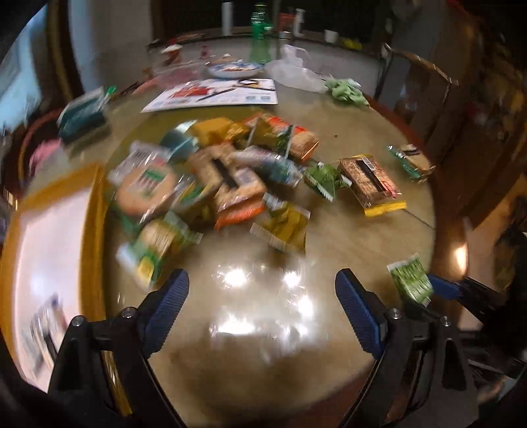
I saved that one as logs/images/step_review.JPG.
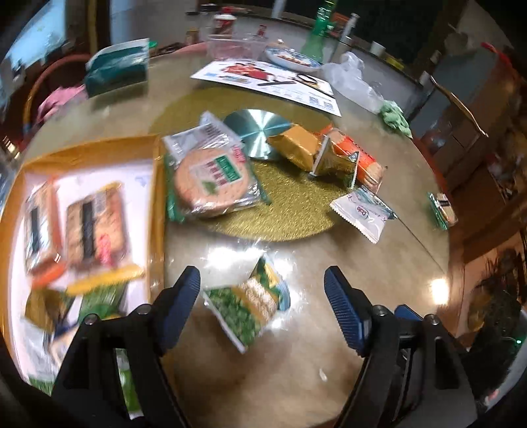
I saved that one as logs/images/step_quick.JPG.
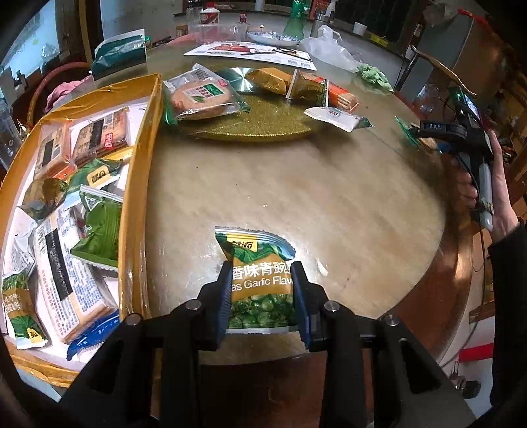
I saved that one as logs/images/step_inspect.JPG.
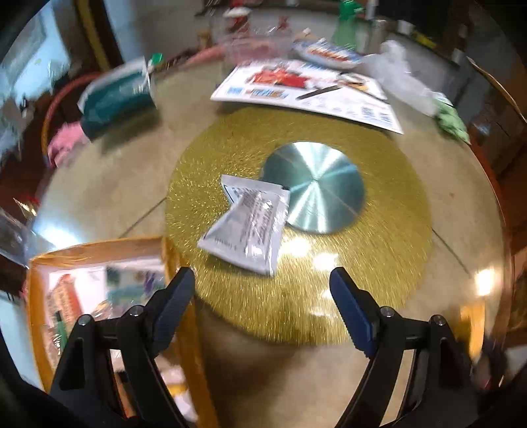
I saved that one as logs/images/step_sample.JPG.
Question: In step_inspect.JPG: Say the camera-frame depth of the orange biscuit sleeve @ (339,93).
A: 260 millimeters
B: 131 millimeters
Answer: A

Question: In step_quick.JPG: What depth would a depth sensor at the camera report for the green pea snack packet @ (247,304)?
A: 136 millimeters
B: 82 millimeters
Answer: A

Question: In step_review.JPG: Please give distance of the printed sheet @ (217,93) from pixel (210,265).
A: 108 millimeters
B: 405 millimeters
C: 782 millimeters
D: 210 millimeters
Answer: B

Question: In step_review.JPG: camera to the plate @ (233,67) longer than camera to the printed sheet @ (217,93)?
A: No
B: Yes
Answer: B

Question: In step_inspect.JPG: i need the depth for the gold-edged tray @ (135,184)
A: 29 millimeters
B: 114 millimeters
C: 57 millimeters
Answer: B

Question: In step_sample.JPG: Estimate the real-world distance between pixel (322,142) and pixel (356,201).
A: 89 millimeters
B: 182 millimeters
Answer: A

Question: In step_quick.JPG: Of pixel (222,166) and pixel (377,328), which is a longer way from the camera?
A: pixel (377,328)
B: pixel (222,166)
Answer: B

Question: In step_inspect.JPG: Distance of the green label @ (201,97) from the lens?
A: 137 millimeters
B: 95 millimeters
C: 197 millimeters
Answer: C

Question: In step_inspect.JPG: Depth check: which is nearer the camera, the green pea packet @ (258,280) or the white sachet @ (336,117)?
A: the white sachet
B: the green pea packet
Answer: B

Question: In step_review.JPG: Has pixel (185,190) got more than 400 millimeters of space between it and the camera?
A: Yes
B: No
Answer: B

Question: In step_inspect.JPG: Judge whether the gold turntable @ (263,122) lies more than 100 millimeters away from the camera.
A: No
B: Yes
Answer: B

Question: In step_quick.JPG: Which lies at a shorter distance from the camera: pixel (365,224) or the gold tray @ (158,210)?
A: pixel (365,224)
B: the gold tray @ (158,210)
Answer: B

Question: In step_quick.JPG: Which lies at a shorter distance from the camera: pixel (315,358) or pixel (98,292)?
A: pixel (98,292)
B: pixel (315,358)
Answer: A

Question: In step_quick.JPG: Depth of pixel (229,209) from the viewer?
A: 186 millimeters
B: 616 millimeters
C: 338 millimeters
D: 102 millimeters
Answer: A

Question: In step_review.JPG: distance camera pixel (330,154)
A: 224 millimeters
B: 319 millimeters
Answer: B

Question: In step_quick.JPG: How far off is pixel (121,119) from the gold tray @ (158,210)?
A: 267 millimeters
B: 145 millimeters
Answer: A

